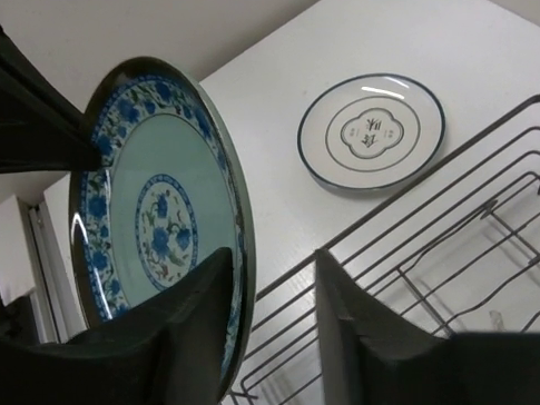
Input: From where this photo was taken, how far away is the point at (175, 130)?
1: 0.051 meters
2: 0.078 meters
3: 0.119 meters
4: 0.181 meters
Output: 4
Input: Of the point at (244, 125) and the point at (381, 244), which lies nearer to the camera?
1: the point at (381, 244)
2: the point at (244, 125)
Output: 1
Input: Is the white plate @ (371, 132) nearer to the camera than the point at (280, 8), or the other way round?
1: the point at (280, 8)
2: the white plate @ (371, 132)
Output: 2
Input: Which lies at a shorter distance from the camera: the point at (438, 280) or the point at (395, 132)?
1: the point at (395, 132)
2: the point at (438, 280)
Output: 2
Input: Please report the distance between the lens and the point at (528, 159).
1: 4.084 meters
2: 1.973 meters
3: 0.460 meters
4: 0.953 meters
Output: 3
